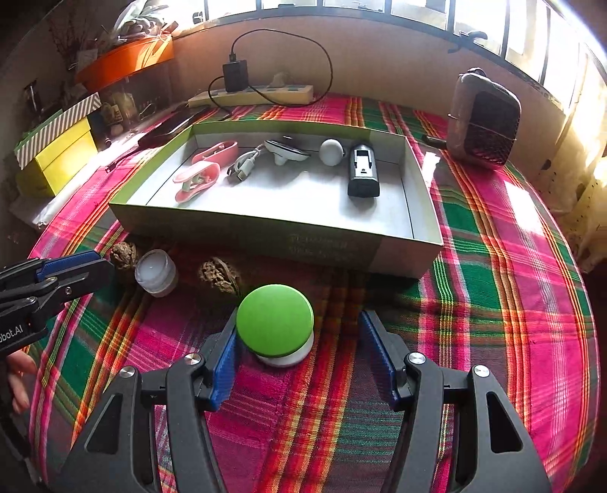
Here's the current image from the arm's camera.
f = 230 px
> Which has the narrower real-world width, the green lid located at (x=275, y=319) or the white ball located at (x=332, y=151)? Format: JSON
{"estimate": "white ball"}
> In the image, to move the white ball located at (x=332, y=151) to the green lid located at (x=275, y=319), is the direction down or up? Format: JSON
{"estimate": "down"}
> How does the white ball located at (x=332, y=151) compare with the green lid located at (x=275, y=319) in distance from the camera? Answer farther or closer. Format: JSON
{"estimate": "farther"}
